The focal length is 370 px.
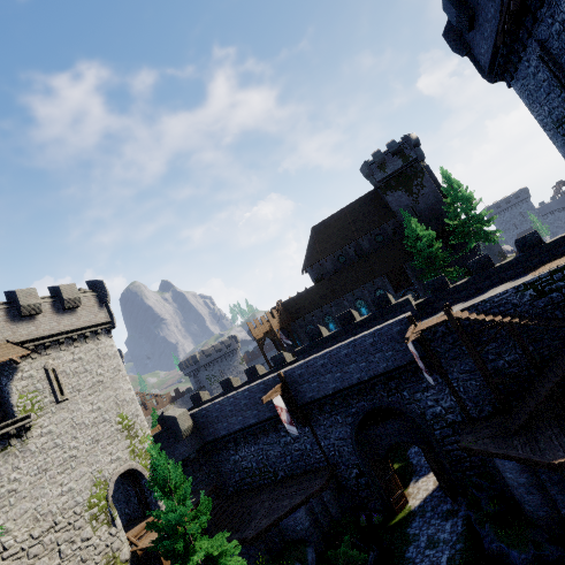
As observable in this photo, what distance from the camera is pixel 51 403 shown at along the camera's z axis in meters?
23.2

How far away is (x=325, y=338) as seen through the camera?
29.3 meters

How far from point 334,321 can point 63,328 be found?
113 ft

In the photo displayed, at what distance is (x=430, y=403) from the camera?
23606mm

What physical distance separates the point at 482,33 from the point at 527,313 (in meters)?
14.4

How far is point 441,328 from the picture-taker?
75.0ft

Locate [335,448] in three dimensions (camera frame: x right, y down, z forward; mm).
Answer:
(3607, 11288, 26458)

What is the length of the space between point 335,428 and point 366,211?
34.1 m

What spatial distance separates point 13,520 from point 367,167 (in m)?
48.3

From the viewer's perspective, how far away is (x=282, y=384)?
26476mm

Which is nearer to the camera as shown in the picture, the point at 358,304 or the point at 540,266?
the point at 540,266

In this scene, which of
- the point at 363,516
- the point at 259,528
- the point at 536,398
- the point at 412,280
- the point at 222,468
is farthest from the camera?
the point at 412,280

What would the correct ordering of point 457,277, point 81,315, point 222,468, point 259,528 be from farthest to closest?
1. point 457,277
2. point 222,468
3. point 81,315
4. point 259,528

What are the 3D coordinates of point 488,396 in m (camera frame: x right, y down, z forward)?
(11.82, 6.44, 22.27)

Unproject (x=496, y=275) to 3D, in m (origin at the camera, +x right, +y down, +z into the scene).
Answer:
(13.82, -0.56, 24.47)

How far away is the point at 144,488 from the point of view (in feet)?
86.6

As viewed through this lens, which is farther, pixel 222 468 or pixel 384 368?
pixel 222 468

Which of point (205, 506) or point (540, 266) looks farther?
point (540, 266)

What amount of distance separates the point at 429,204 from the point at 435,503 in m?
34.9

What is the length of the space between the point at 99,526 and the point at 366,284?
3730 centimetres

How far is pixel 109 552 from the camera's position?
22062 millimetres

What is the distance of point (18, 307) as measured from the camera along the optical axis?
76.3 ft

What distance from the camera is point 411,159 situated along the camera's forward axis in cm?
4751
